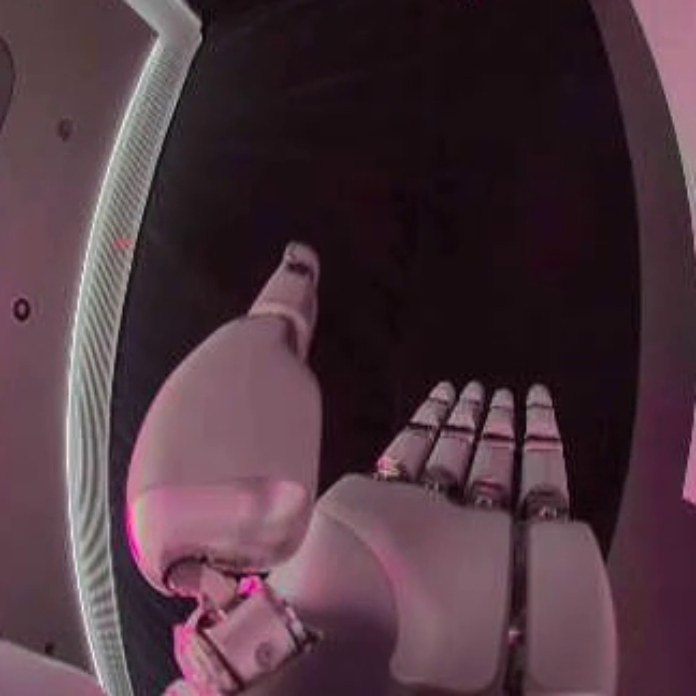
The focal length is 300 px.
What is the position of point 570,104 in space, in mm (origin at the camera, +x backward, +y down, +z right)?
(-435, -424, 498)

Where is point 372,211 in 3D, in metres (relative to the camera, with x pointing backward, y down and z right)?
(-0.650, -0.257, 0.057)

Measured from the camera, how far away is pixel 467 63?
1.789 ft

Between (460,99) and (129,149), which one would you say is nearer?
(460,99)

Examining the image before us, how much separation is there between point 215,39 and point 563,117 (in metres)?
1.53

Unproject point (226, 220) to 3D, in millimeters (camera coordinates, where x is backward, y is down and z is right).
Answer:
(-880, -332, -407)

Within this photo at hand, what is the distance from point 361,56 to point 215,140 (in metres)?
0.62

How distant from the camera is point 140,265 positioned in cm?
114.5

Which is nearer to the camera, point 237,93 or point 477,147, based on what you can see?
point 477,147

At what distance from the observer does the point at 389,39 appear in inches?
25.13

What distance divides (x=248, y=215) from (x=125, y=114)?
106.9 centimetres

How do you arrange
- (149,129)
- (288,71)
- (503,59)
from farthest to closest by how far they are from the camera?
(149,129), (288,71), (503,59)

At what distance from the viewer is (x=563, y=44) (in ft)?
1.40

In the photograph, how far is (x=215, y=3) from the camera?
3.254 ft

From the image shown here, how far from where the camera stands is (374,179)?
0.65 m

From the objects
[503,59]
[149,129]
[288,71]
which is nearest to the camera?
[503,59]

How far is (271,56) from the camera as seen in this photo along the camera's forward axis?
2.757 feet

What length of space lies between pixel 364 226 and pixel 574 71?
0.61m

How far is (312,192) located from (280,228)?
0.12 meters

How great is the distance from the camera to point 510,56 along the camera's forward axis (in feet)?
1.62

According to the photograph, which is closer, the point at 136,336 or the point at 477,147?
the point at 477,147

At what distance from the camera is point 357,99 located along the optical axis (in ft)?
2.23

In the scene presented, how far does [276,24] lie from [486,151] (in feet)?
3.17
